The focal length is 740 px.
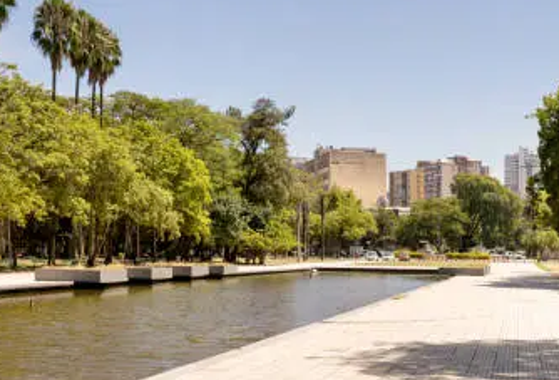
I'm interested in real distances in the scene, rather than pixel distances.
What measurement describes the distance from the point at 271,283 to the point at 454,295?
1802cm

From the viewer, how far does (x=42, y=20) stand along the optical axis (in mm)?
50943

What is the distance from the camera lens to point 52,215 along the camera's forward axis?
5231 cm

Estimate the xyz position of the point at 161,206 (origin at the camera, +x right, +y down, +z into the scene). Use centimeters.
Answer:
(-797, 115, 4998)

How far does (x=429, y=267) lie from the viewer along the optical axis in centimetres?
6737

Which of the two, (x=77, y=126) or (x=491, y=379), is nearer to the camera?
(x=491, y=379)

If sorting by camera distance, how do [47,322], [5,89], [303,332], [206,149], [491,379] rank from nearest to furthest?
[491,379] → [303,332] → [47,322] → [5,89] → [206,149]

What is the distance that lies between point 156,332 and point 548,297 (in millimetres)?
15883

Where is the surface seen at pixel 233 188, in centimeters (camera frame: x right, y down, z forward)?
(-440, -13, 7076)

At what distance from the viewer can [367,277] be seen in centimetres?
5727

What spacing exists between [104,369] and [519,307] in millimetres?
14310

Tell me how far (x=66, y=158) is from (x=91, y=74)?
47.9 ft

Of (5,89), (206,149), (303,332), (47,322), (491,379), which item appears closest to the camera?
(491,379)

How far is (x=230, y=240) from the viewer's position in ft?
215

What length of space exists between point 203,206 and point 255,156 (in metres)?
11.6

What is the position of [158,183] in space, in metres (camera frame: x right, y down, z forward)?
(-9.11, -0.48, 55.64)

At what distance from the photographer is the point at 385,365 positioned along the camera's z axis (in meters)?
10.9

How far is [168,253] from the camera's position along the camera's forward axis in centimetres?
7139

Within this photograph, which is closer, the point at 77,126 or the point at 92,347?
the point at 92,347

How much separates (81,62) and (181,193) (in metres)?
12.2

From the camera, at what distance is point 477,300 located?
25114mm

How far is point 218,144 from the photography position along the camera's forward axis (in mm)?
71157

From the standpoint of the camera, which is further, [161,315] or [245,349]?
[161,315]
